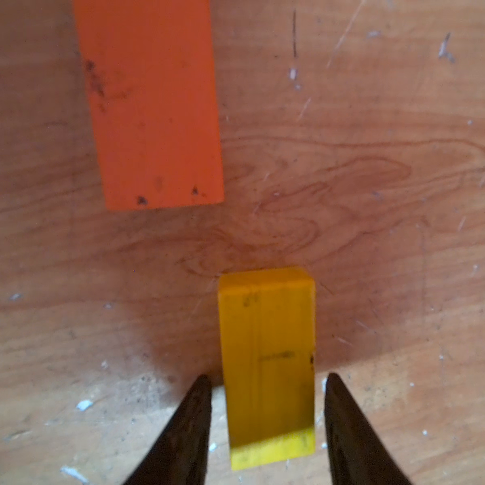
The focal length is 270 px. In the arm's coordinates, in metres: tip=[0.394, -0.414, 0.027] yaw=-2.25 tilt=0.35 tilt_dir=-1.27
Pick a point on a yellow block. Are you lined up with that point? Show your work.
Yellow block: at (260, 421)
Spot straight below the gripper: (267, 387)
Error right in the image ~ -0.005 m
Error up in the image ~ -0.002 m
Image right, in the arm's axes = (cos(yaw), sin(yaw)) = (cos(-2.25), sin(-2.25)) = (-0.628, -0.778)
Image up, in the arm's axes = (-sin(yaw), cos(yaw)) = (0.778, -0.628)
Move = error right * image right + error up * image up = -0.005 * (-0.628, -0.778) + (-0.002) * (0.778, -0.628) = (0.002, 0.005) m
New position = tip + move = (0.394, -0.414) + (0.002, 0.005) = (0.396, -0.409) m
Distance to move = sqrt(0.002**2 + 0.005**2) = 0.005 m
Lined up (within 0.02 m)? 0.005 < 0.02, so yes
